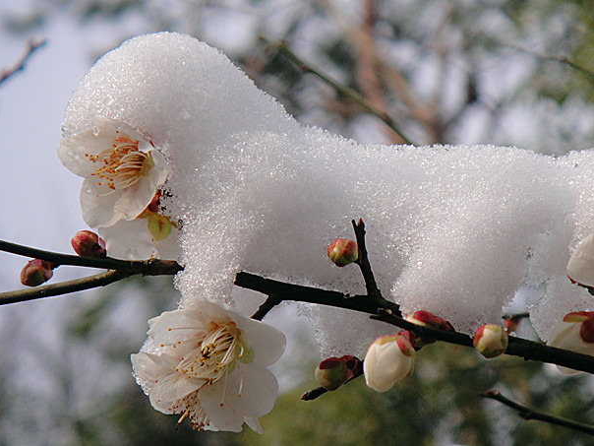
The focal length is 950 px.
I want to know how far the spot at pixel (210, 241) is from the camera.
15.8 cm
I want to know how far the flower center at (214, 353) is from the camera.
16.5 cm
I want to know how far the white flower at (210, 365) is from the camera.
16.5 cm
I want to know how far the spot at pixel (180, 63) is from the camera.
17.1 cm
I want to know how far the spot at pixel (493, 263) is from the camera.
15.6 cm
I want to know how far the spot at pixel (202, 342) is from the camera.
16.7 cm
